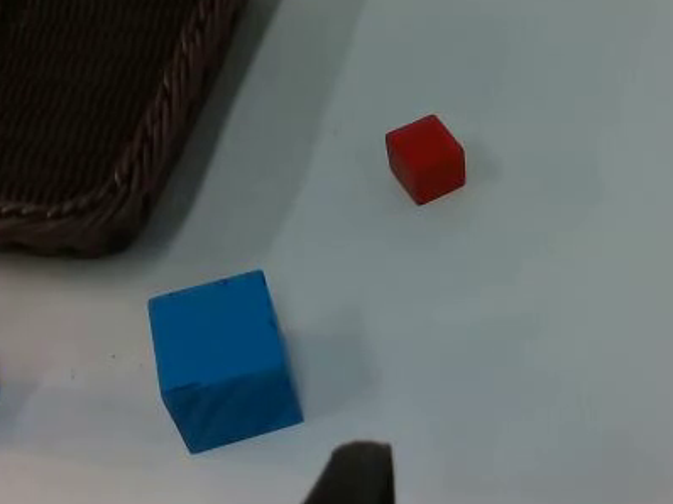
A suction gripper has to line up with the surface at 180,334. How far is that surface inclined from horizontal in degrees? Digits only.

1

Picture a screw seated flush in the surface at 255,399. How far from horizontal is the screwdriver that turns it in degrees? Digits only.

2

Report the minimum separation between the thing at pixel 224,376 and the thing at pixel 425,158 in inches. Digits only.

4

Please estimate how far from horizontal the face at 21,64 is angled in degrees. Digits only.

0

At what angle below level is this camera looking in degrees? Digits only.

50

